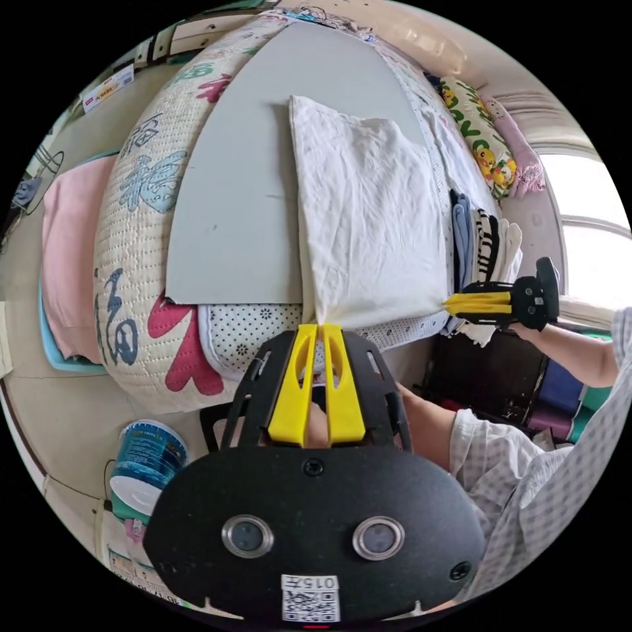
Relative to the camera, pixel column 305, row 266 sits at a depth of 201 mm.
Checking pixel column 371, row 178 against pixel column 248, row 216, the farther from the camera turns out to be pixel column 371, row 178.
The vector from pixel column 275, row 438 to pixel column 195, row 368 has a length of 159 mm.
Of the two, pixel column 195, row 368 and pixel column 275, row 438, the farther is pixel column 195, row 368.
